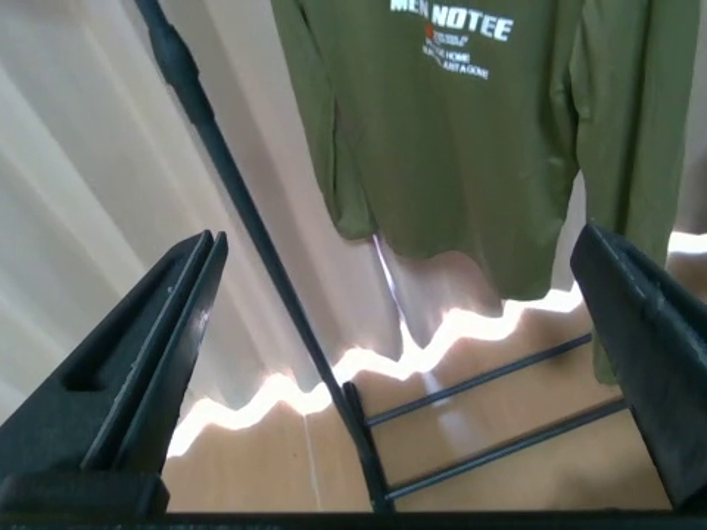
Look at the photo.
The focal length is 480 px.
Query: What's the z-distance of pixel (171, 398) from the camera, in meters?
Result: I'd estimate 0.12 m.
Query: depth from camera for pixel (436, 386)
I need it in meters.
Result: Maybe 1.07 m.
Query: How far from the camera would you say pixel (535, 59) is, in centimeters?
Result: Its depth is about 43 cm.
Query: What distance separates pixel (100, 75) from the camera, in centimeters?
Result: I'd estimate 68 cm.
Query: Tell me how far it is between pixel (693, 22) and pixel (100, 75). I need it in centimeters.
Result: The distance is about 70 cm.
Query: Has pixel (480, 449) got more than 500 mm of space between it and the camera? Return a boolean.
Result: True
